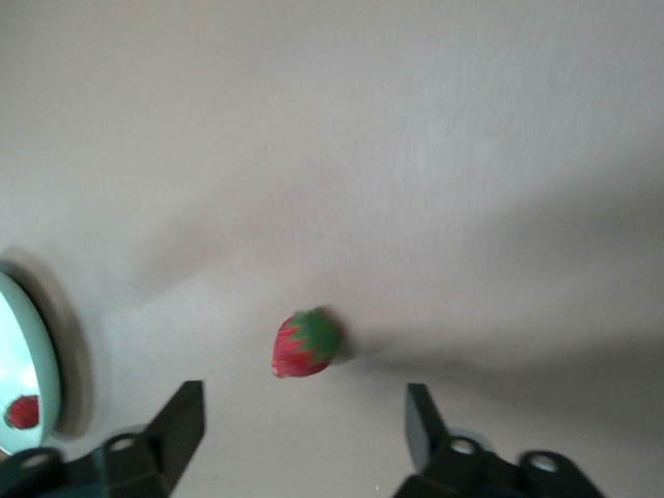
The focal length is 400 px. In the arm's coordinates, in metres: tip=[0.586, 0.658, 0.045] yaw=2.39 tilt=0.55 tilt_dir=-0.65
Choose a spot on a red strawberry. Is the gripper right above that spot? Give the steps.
Red strawberry: at (22, 417)
Spot straight below the gripper: (361, 354)
Offset right in the image ≈ -0.343 m
Offset up in the image ≈ -0.129 m
Image right, in the arm's axes = (cos(yaw), sin(yaw)) = (cos(2.39), sin(2.39)) = (-0.731, 0.683)
Image up, in the arm's axes = (-sin(yaw), cos(yaw)) = (-0.683, -0.731)
Move = offset right × image right + offset up × image up = -0.343 × (-0.731, 0.683) + (-0.129) × (-0.683, -0.731) = (0.339, -0.140) m
Goal = tip + move = (0.586, 0.658) + (0.339, -0.140) = (0.925, 0.518) m
Length of the move = √(0.339² + (-0.140)²) = 0.367 m
Lined up (within 0.02 m)? 0.367 ≥ 0.02, so no
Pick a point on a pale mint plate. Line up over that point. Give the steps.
Pale mint plate: at (35, 372)
Spot straight below the gripper: (361, 354)
Offset right in the image ≈ -0.285 m
Offset up in the image ≈ -0.066 m
Image right, in the arm's axes = (cos(yaw), sin(yaw)) = (cos(2.39), sin(2.39)) = (-0.731, 0.683)
Image up, in the arm's axes = (-sin(yaw), cos(yaw)) = (-0.683, -0.731)
Move = offset right × image right + offset up × image up = -0.285 × (-0.731, 0.683) + (-0.066) × (-0.683, -0.731) = (0.253, -0.146) m
Goal = tip + move = (0.586, 0.658) + (0.253, -0.146) = (0.839, 0.512) m
Length of the move = √(0.253² + (-0.146)²) = 0.292 m
Already lined up (within 0.02 m)? 0.292 ≥ 0.02, so no
